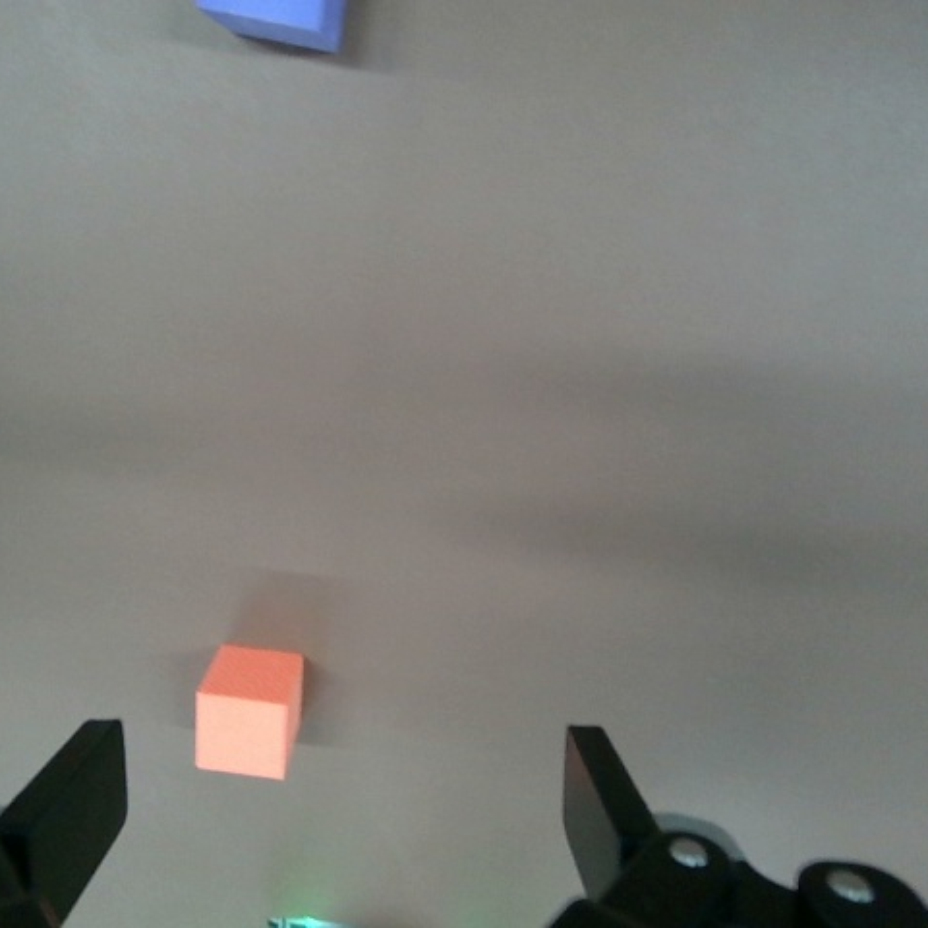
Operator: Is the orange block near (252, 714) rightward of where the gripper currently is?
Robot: nope
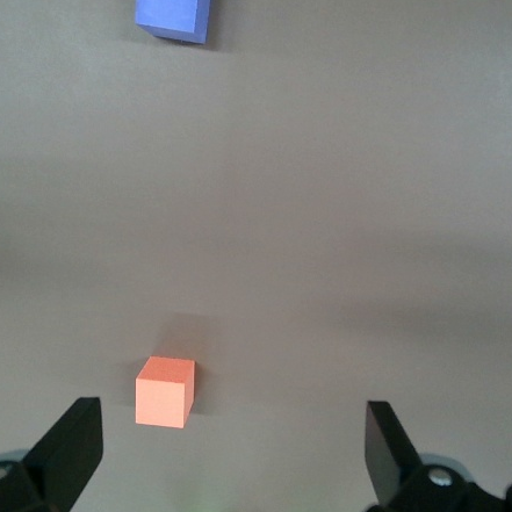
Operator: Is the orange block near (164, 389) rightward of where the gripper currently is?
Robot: nope
